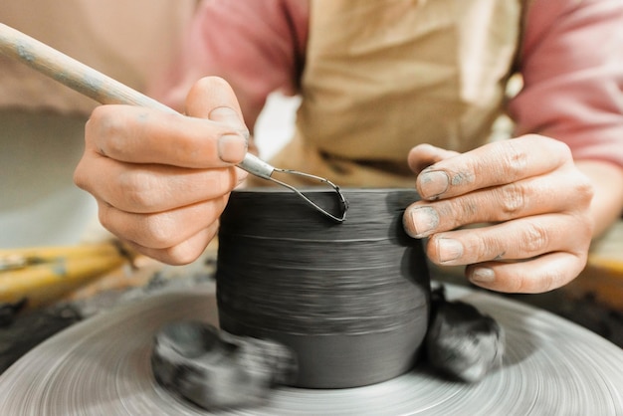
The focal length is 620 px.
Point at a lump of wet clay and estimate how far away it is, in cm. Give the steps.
Pixel: (218, 365)
Opposite edges: (151, 355), (294, 375)
Apparent size = √((294 - 151)² + (375 - 355)²) = 144 px
Real size ≈ 7.0 cm
Depth = focal length · real size / apparent size = 620 · 7.0 / 144 = 30.1 cm
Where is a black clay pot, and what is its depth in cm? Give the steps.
Pixel: (325, 282)
Opposite edges: (222, 222), (423, 337)
Apparent size = √((423 - 222)² + (337 - 222)²) = 232 px
Real size ≈ 12.0 cm
Depth = focal length · real size / apparent size = 620 · 12.0 / 232 = 32.1 cm
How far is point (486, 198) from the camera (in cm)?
34.1
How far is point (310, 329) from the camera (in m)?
0.319
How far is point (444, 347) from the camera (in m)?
0.326
